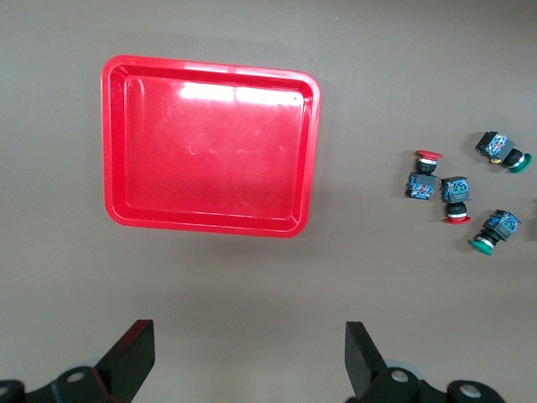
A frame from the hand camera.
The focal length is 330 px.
How far is the red tray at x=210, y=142 from my fingertips? Use a full sentence.
The separation between the fingertips and the red tray measures 0.414 meters.
